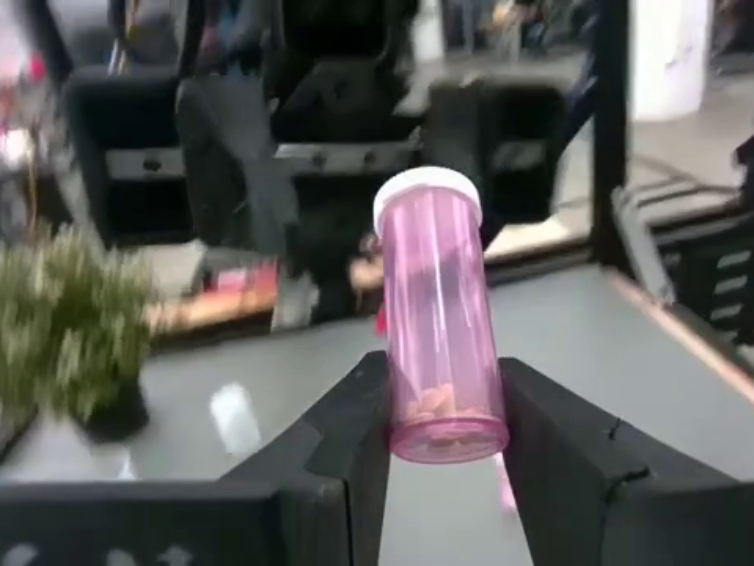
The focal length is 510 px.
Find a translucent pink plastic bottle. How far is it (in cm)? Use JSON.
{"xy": [439, 321], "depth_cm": 10.0}
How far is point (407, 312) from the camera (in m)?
0.104
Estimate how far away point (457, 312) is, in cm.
10.2
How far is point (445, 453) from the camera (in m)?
0.095
